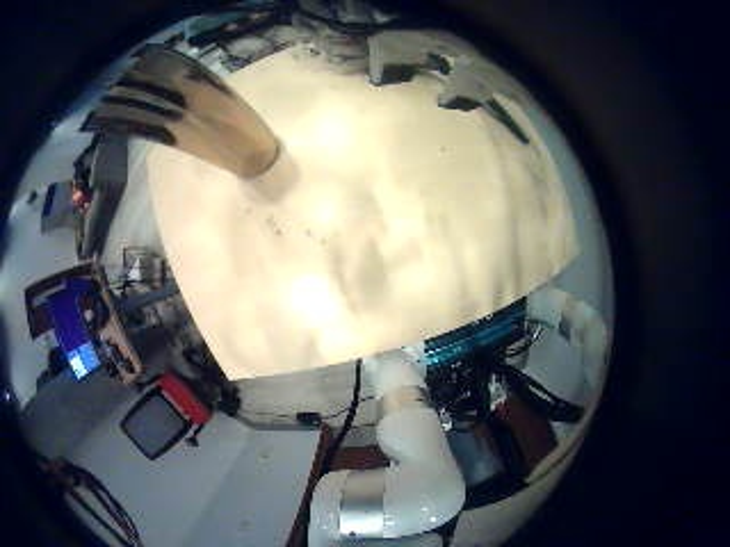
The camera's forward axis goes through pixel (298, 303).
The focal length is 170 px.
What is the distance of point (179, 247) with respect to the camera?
0.354 m

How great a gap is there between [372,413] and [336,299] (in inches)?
57.48

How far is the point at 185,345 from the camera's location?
1.554 m

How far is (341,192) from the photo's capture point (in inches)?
9.41

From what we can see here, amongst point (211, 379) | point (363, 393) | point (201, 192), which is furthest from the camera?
point (211, 379)

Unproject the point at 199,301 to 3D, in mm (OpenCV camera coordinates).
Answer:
(-252, -4, 387)

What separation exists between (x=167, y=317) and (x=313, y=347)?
1.860 metres

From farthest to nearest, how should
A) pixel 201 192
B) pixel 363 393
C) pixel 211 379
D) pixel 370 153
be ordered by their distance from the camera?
pixel 211 379 > pixel 363 393 > pixel 201 192 > pixel 370 153

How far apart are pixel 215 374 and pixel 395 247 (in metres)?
1.840

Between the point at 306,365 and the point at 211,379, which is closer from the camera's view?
the point at 306,365

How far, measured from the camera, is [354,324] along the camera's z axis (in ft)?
0.996

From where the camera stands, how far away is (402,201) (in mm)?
218

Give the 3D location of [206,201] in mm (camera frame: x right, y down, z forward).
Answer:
(-201, -217, 300)

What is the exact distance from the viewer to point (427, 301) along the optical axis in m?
0.255

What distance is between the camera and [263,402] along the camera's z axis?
1.543 m

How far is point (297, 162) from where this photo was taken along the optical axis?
0.237 metres

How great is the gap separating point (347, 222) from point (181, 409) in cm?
173.4

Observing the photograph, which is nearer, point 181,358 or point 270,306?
point 270,306

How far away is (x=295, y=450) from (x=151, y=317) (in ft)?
6.676

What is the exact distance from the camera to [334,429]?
4.732 feet

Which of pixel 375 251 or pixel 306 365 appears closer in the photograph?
pixel 375 251

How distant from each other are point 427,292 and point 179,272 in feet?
1.797

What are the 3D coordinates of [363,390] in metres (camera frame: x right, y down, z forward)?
(0.480, 0.671, 1.174)
